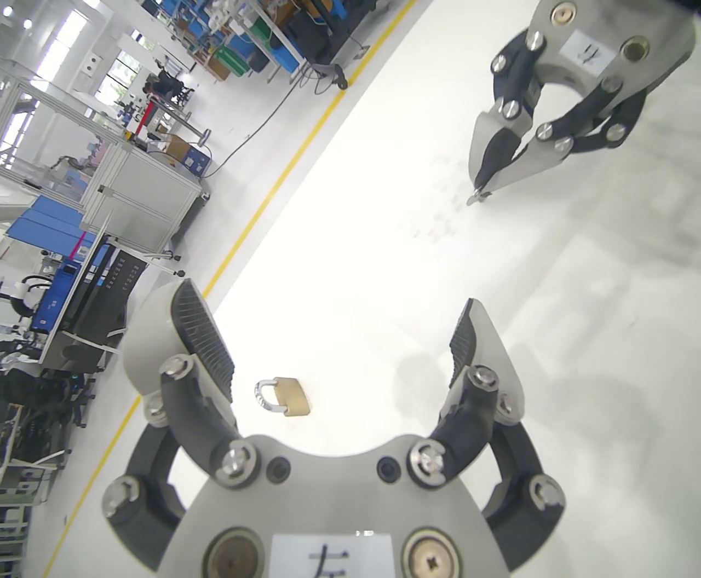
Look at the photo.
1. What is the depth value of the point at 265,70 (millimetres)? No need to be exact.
3278
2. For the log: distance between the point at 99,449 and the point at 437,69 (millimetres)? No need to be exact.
3966
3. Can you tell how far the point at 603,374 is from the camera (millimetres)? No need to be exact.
167
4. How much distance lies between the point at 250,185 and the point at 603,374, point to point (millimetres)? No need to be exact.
2565
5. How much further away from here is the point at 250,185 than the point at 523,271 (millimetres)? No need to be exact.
2106
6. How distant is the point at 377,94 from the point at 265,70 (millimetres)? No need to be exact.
3972
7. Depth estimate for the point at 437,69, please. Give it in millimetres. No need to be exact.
346
